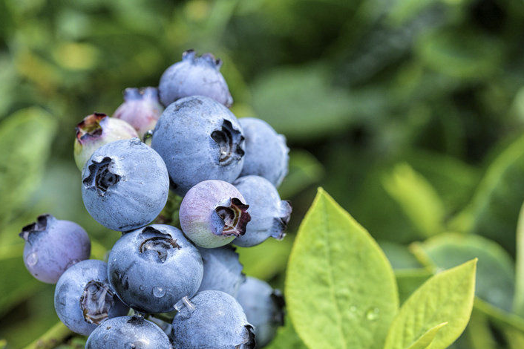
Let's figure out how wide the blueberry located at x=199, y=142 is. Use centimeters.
1.6 centimeters.

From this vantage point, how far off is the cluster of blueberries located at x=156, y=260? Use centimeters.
15.3 centimeters.

